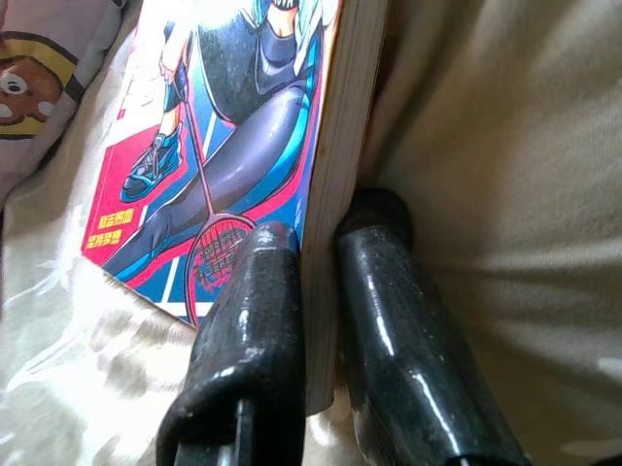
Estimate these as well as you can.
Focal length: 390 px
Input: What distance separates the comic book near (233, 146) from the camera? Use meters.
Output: About 0.123 meters.
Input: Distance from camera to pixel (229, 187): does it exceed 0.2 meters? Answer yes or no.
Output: no
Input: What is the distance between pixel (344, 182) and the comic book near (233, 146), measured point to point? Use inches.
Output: 1.9 inches or so.
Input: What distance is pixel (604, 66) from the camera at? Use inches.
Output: That's 2.5 inches.
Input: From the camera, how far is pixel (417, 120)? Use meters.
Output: Around 0.084 meters.
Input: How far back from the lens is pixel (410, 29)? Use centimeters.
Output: 8.1 centimeters.
